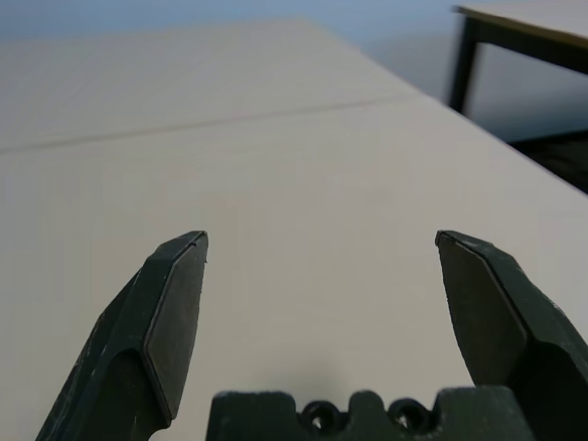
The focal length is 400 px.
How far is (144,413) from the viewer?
81 mm

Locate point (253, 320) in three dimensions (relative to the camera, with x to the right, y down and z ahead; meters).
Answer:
(-0.022, 0.053, 0.210)

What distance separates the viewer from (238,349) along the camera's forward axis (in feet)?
0.637

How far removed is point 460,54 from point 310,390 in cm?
119.9

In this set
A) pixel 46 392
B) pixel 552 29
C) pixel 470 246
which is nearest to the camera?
pixel 470 246

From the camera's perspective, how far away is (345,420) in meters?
0.059

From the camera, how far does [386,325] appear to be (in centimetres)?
20.5

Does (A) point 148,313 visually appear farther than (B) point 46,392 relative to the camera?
No

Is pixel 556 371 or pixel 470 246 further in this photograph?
pixel 470 246

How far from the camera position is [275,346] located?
19.6 centimetres

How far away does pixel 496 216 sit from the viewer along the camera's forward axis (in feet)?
0.903

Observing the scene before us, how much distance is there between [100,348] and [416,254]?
20.8 cm

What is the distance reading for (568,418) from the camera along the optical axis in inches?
2.80

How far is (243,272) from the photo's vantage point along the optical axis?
241 millimetres

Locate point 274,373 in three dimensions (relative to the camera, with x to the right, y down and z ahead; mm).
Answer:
(-9, 71, 183)

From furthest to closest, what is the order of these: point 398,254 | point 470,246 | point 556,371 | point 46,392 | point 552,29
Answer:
1. point 552,29
2. point 398,254
3. point 46,392
4. point 470,246
5. point 556,371

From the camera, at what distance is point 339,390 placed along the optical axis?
0.176m

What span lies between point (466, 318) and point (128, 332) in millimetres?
83

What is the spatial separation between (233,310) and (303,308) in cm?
3.8

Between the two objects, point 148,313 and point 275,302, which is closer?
point 148,313

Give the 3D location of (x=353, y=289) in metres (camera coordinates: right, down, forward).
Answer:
(0.034, 0.040, 0.228)

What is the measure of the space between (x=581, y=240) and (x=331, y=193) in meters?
0.168

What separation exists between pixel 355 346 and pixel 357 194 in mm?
141
